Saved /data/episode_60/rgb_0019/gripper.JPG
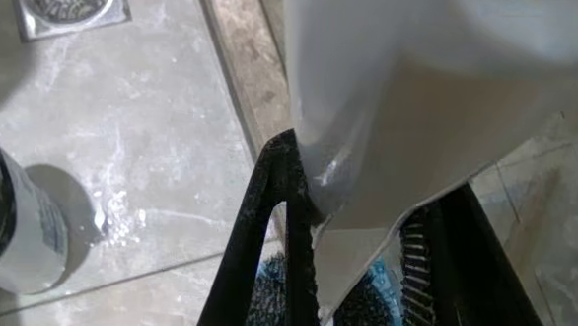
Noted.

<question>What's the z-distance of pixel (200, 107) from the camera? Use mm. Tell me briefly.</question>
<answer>580 mm or so.</answer>
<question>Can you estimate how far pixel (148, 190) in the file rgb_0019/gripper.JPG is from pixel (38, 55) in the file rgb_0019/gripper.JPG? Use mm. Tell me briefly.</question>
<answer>About 165 mm.</answer>
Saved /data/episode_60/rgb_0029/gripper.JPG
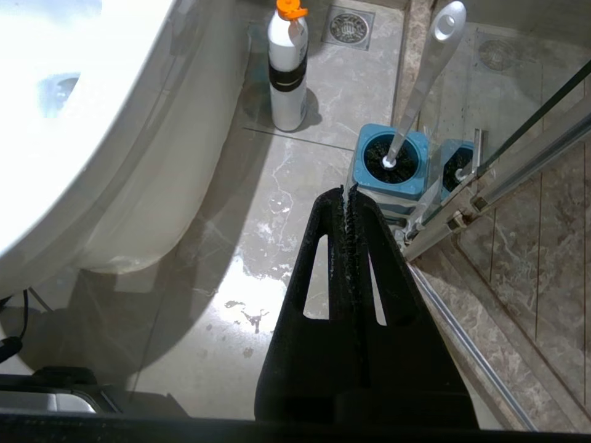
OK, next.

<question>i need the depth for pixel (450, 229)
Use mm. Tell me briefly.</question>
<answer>Around 450 mm.</answer>
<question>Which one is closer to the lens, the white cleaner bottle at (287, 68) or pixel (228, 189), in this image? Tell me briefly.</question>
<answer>The white cleaner bottle at (287, 68), I think.</answer>
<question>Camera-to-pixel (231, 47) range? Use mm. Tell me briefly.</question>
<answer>Roughly 695 mm.</answer>
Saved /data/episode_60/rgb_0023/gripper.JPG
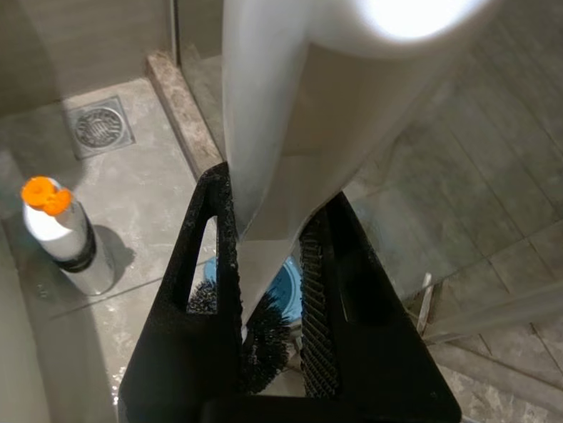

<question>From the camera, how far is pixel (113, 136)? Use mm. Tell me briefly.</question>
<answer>750 mm from the camera.</answer>
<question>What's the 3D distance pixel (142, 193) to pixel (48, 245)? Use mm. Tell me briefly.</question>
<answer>Around 272 mm, point to point.</answer>
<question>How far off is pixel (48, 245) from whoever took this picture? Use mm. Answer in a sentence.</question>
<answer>The depth is 453 mm.</answer>
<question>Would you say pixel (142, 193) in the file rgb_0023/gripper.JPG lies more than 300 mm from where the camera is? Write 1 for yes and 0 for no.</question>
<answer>1</answer>
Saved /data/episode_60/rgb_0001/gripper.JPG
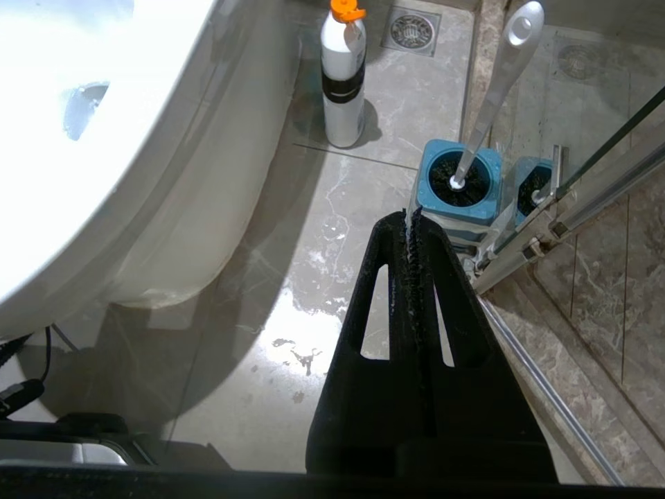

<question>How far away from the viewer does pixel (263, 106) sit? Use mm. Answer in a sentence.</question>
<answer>It's 673 mm away.</answer>
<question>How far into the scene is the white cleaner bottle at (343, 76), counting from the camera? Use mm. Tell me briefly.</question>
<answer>590 mm.</answer>
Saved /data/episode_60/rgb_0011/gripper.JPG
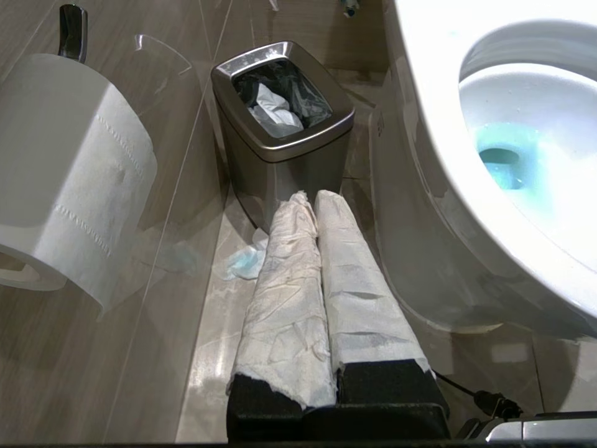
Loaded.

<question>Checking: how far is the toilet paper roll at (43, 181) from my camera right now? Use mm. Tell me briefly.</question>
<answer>Estimated at 182 mm.</answer>
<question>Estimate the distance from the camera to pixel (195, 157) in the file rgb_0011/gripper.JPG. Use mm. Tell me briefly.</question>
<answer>About 674 mm from the camera.</answer>
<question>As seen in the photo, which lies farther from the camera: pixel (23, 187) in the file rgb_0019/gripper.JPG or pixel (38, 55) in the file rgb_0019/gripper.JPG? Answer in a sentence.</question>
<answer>That would be pixel (38, 55) in the file rgb_0019/gripper.JPG.</answer>
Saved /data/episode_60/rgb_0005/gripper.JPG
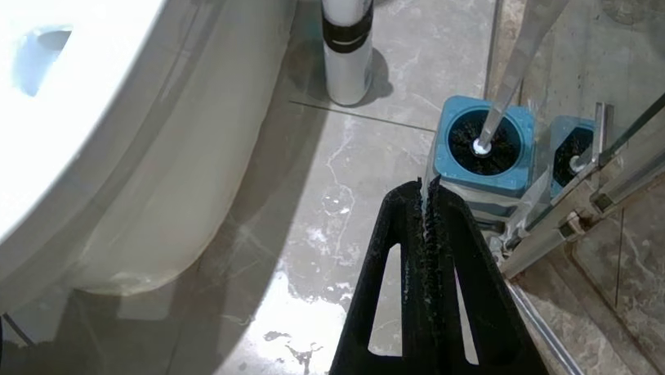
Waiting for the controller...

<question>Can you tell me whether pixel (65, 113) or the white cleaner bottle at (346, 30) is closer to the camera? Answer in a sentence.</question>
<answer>Pixel (65, 113) is the nearer one.</answer>
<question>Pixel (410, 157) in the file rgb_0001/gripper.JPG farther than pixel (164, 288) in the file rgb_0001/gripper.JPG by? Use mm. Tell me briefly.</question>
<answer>134 mm more distance.</answer>
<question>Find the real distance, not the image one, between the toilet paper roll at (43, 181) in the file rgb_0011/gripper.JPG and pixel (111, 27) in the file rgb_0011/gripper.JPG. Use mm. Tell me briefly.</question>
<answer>Best guess: 255 mm.</answer>
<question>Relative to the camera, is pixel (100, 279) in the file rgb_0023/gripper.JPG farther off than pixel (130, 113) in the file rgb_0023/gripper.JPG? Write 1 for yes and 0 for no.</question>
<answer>0</answer>
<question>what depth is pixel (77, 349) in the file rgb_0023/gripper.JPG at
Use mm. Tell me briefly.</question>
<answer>608 mm, roughly.</answer>
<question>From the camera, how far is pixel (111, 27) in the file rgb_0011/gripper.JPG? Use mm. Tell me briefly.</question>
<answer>369 mm.</answer>
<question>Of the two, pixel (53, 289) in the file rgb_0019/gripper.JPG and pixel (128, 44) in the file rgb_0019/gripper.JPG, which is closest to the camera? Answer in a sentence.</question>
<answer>That's pixel (53, 289) in the file rgb_0019/gripper.JPG.</answer>
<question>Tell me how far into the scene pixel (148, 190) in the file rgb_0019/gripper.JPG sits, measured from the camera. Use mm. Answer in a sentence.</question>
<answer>The depth is 549 mm.</answer>
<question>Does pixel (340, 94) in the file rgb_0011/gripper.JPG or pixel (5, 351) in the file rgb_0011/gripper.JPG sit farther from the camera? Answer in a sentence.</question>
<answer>The more distant is pixel (340, 94) in the file rgb_0011/gripper.JPG.</answer>
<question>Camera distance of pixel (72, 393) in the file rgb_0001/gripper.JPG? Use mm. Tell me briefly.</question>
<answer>668 mm.</answer>
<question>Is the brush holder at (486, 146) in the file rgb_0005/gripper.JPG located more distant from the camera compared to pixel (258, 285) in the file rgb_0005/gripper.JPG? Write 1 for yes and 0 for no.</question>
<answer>0</answer>
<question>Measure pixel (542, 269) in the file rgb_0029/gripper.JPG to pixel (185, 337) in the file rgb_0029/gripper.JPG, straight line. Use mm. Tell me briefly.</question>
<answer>Best guess: 620 mm.</answer>
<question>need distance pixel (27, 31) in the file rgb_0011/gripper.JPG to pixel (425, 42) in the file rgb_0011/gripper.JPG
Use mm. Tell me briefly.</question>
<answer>Looks like 449 mm.</answer>
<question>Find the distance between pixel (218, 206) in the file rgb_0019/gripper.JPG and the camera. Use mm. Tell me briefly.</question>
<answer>550 mm, roughly.</answer>
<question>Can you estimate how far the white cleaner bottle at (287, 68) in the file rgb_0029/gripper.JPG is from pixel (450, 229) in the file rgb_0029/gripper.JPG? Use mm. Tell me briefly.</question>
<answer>Best guess: 335 mm.</answer>
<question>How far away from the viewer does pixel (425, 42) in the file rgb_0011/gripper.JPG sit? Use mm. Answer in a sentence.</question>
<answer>It's roughly 532 mm from the lens.</answer>
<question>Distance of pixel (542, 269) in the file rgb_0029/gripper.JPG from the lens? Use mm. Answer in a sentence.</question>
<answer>It's roughly 674 mm from the lens.</answer>
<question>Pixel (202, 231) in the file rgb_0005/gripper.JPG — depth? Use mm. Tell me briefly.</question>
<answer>About 678 mm.</answer>
